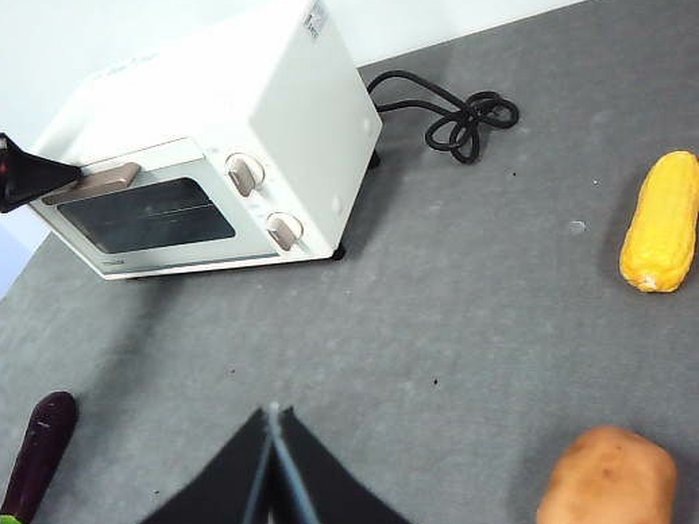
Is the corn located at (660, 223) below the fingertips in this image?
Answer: no
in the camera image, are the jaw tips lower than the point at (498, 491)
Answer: no
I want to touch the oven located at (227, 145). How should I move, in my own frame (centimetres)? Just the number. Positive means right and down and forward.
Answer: (-4.3, -1.0, +42.6)
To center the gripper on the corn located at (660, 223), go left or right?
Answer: right
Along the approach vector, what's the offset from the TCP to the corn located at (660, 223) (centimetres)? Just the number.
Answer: 31.2
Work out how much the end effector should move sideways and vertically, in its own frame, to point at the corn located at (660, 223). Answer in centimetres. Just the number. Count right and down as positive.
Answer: (+27.4, +3.2)
